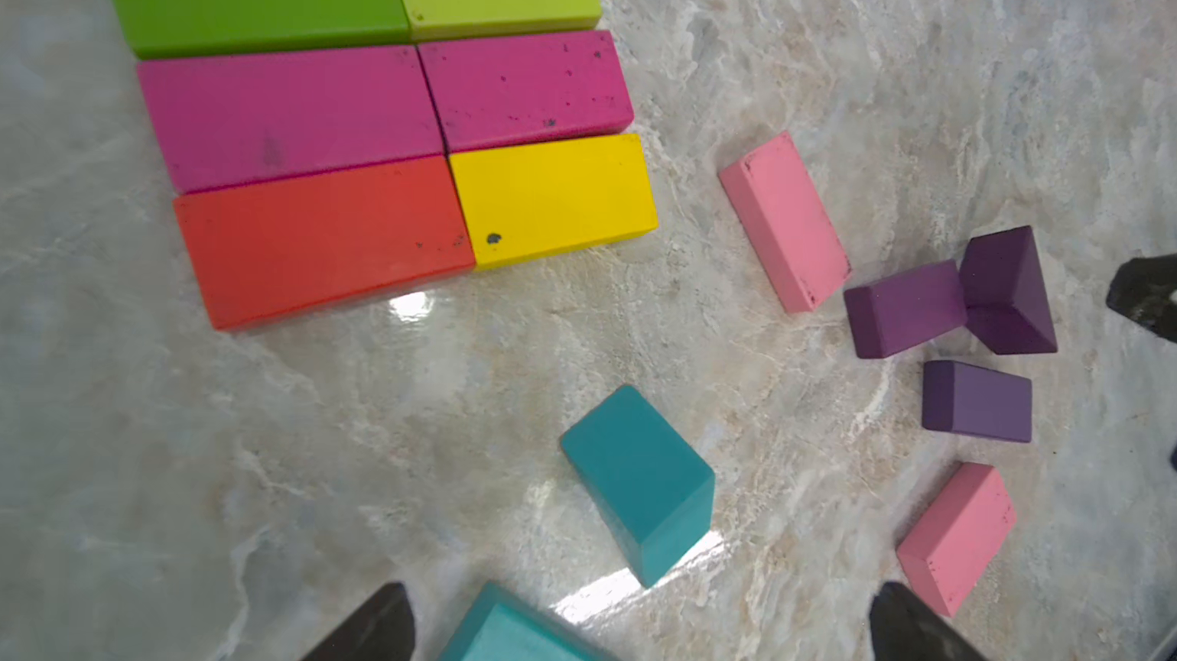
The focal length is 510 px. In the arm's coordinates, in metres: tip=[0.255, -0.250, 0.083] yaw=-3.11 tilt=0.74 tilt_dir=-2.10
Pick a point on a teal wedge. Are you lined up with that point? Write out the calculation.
Teal wedge: pixel (638, 481)
Going straight down, the gripper lands at: (545, 516)
Error right in the image ≈ 0.022 m
Error up in the image ≈ 0.011 m
Image right, in the arm's axes = (cos(yaw), sin(yaw)) = (cos(-3.11), sin(-3.11)) = (-1.000, -0.032)
Image up, in the arm's axes = (-sin(yaw), cos(yaw)) = (0.032, -1.000)
Move = error right × image right + error up × image up = 0.022 × (-1.000, -0.032) + 0.011 × (0.032, -1.000) = (-0.022, -0.012) m
Target = tip + move = (0.255, -0.250) + (-0.022, -0.012) = (0.233, -0.262) m
Distance to move = √((-0.022)² + (-0.012)²) = 0.025 m
Lined up (within 0.02 m)? 0.025 ≥ 0.02, so no
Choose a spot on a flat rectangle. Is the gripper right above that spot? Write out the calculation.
Flat rectangle: pixel (399, 108)
Going straight down, the gripper lands at: (545, 516)
Error right in the image ≈ -0.047 m
Error up in the image ≈ 0.107 m
Image right, in the arm's axes = (cos(yaw), sin(yaw)) = (cos(-3.11), sin(-3.11)) = (-1.000, -0.032)
Image up, in the arm's axes = (-sin(yaw), cos(yaw)) = (0.032, -1.000)
Move = error right × image right + error up × image up = -0.047 × (-1.000, -0.032) + 0.107 × (0.032, -1.000) = (0.050, -0.105) m
Target = tip + move = (0.255, -0.250) + (0.050, -0.105) = (0.305, -0.355) m
Distance to move = √(0.050² + (-0.105)²) = 0.116 m
Lined up (within 0.02 m)? 0.116 ≥ 0.02, so no
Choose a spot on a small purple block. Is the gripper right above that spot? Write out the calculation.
Small purple block: pixel (973, 400)
Going straight down, the gripper lands at: (545, 516)
Error right in the image ≈ 0.191 m
Error up in the image ≈ 0.031 m
Image right, in the arm's axes = (cos(yaw), sin(yaw)) = (cos(-3.11), sin(-3.11)) = (-1.000, -0.032)
Image up, in the arm's axes = (-sin(yaw), cos(yaw)) = (0.032, -1.000)
Move = error right × image right + error up × image up = 0.191 × (-1.000, -0.032) + 0.031 × (0.032, -1.000) = (-0.190, -0.037) m
Target = tip + move = (0.255, -0.250) + (-0.190, -0.037) = (0.065, -0.287) m
Distance to move = √((-0.190)² + (-0.037)²) = 0.194 m
Lined up (within 0.02 m)? 0.194 ≥ 0.02, so no
